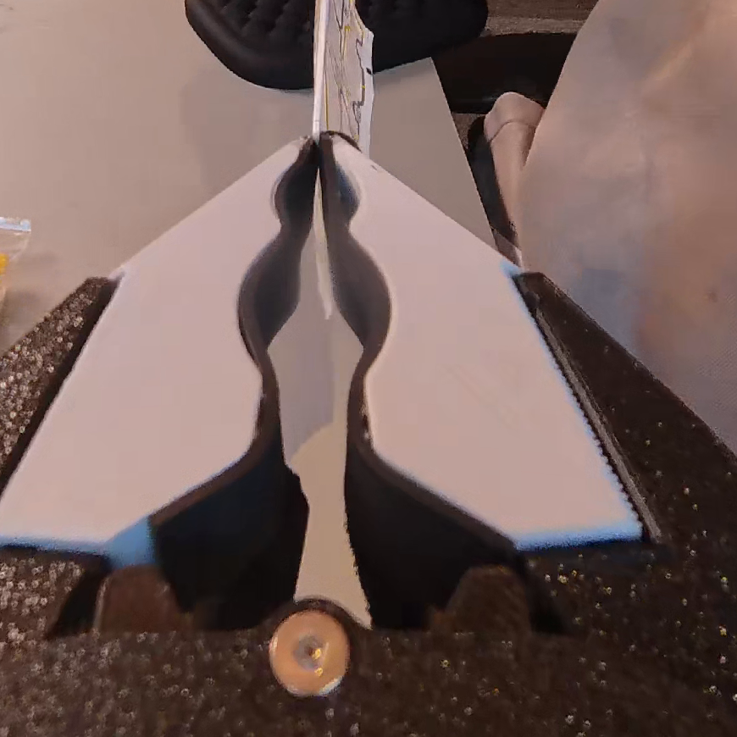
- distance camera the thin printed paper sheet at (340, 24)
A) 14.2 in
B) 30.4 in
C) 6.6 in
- C
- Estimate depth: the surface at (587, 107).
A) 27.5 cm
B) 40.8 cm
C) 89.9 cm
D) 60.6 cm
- A
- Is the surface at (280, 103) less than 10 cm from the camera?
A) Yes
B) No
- B
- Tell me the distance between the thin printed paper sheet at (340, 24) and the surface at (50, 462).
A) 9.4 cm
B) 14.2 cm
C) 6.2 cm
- B
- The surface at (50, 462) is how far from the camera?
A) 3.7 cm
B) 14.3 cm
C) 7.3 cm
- C
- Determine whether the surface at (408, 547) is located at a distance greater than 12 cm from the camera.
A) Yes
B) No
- B
